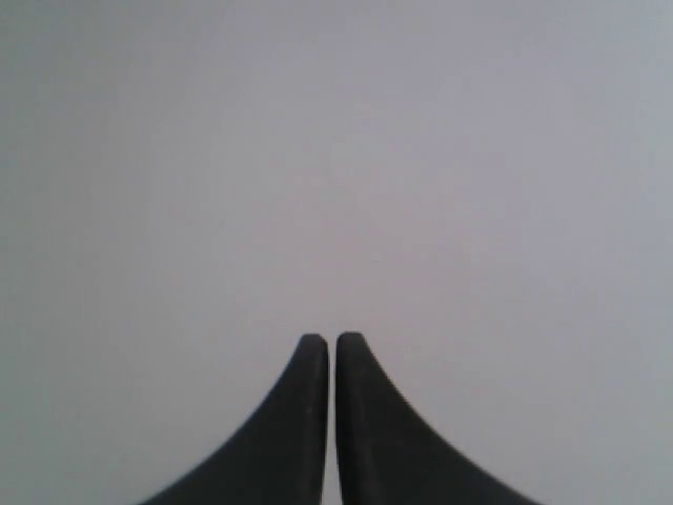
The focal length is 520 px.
**Question:** Tell me the distance from the viewpoint to the point at (573, 122).
**Answer:** About 409 mm

**Question:** Where along the depth axis is the point at (472, 235), counting from the camera?
**Answer:** About 406 mm

**Question:** How much distance separates the camera from the point at (550, 106)?
**Answer:** About 411 mm

**Question:** Say whether the point at (447, 59) is located less than 200 mm from the camera that shot this.
**Answer:** No

**Question:** i need the depth for the point at (345, 364)
**Answer:** About 100 mm

**Question:** What's the range from the camera to the point at (594, 123)?
**Answer:** About 408 mm

